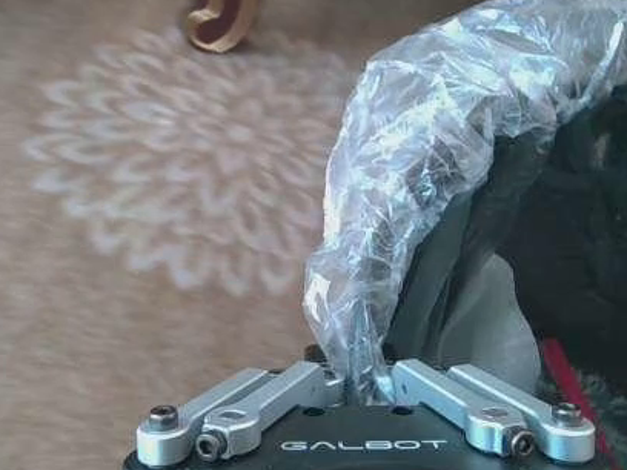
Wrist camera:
The camera's distance to the spot at pixel 162,48 comes out to 783 mm.
The spot at pixel 117,163 is at a depth of 648 mm.
The spot at pixel 137,114 lies at roughly 698 mm from the camera.
Ranking the spot at pixel 337,46 and the spot at pixel 11,280 by depth, the farther comes out as the spot at pixel 337,46.
The spot at pixel 97,0 is at a depth of 818 mm.
The spot at pixel 25,294 is at a depth of 533 mm.
